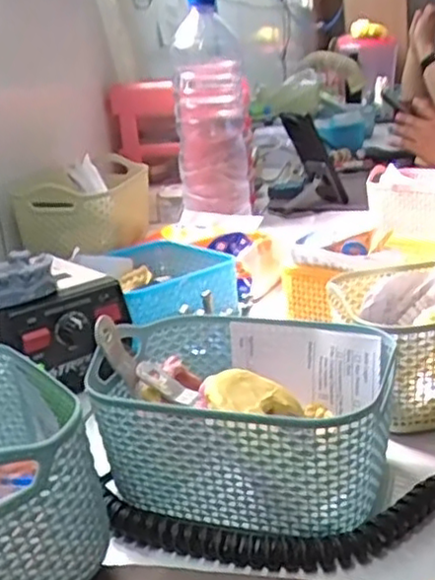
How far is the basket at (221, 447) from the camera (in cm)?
40.8
